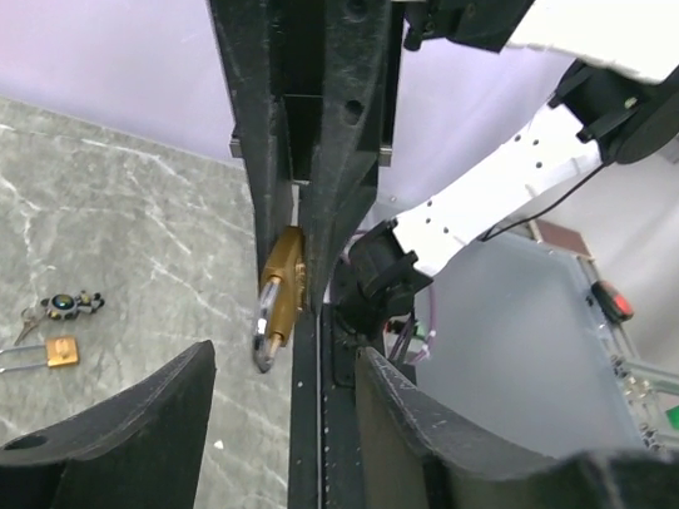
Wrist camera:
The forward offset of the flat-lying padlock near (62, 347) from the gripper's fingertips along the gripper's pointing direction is 0.177 m.
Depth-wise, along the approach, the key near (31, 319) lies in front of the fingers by 0.207 m.
